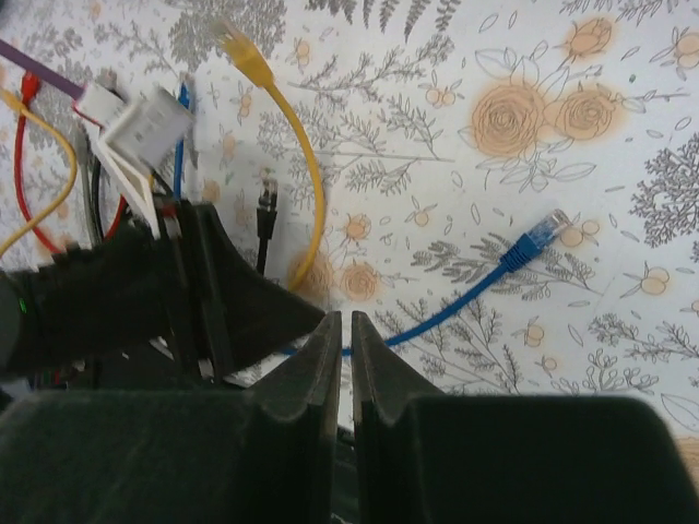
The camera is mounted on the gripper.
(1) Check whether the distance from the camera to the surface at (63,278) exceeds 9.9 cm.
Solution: yes
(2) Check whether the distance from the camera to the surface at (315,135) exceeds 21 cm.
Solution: yes
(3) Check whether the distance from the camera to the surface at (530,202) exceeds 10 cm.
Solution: yes
